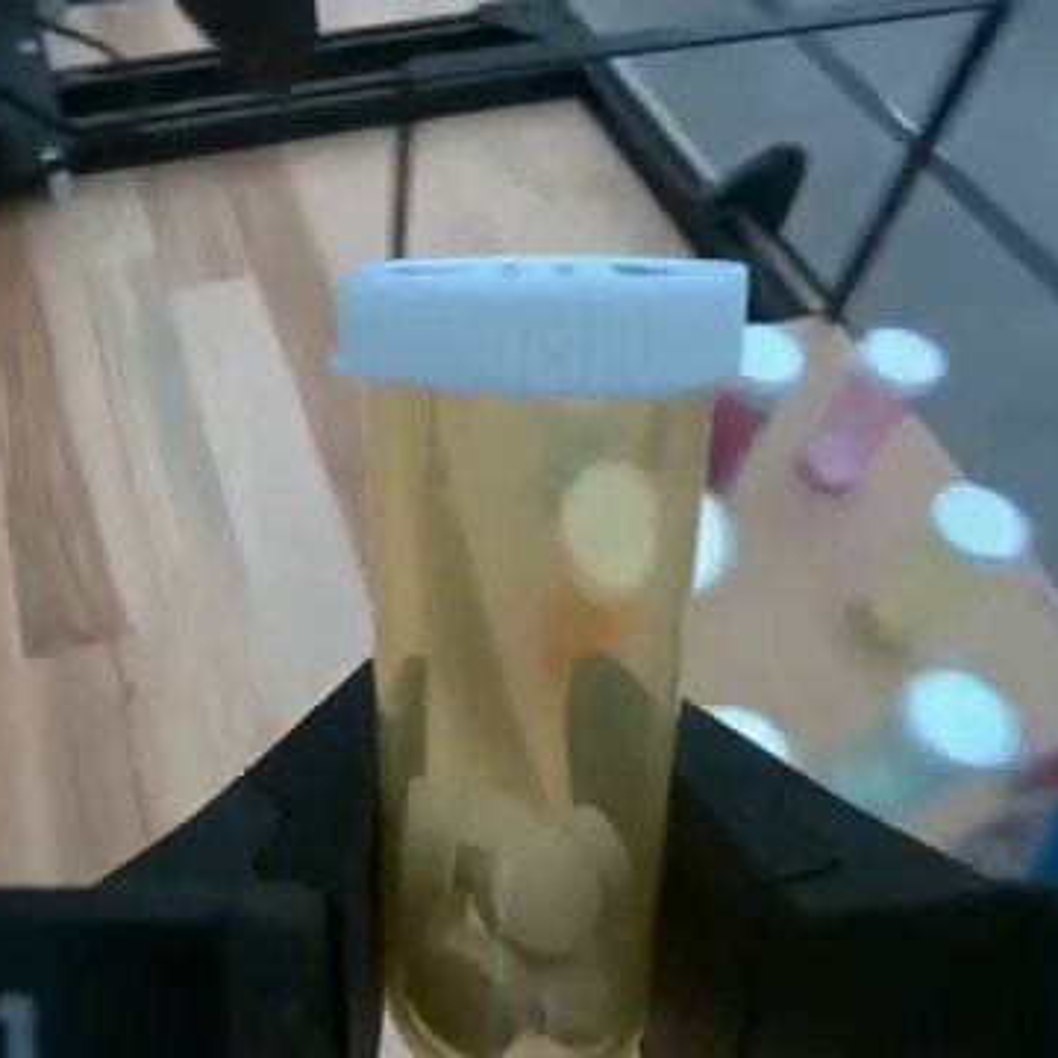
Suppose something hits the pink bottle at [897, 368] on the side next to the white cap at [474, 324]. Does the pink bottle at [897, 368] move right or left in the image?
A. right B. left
A.
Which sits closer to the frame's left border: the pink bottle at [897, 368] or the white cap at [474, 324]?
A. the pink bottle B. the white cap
B.
